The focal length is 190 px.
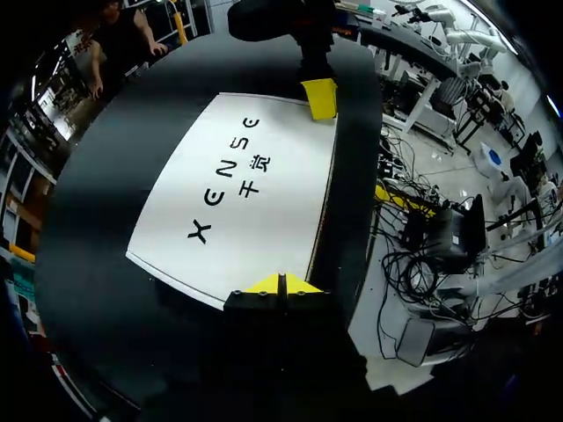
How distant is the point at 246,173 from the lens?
5.25 inches

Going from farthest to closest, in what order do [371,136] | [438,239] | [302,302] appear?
1. [438,239]
2. [371,136]
3. [302,302]

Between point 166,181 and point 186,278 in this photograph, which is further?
point 166,181

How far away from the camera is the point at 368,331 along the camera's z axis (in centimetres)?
64.4

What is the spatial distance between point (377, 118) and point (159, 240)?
29.7 cm

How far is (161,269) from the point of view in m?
0.105

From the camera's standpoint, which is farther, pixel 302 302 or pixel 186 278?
pixel 186 278

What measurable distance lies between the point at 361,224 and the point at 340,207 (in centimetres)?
2.6

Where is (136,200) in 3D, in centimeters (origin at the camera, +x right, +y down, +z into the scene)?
(-17.3, -0.8, 17.1)

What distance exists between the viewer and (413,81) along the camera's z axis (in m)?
1.160

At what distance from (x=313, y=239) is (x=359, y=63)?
42.8cm

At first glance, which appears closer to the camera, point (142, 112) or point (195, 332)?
point (195, 332)

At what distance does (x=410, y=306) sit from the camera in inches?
25.96

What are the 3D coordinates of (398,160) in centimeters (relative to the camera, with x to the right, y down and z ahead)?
(81.2, -32.4, 109.2)

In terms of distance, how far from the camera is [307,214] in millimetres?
123

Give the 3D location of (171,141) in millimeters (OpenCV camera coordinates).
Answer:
(-149, -87, 204)

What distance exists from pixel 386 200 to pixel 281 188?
3.333 feet

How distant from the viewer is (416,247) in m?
0.773

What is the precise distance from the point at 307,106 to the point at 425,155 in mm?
1588

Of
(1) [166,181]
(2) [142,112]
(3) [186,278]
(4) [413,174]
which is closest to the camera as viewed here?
(3) [186,278]

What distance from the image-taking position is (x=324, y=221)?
0.164 metres

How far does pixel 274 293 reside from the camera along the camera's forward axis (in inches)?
3.30

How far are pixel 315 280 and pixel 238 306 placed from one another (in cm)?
8.6
